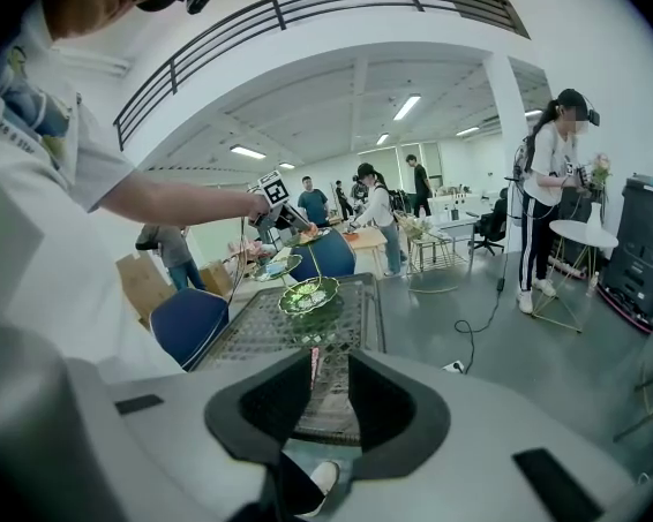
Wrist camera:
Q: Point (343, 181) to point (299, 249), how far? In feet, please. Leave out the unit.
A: 17.7
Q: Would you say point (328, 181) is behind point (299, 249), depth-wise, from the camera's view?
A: yes
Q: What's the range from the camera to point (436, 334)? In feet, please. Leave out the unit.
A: 3.4
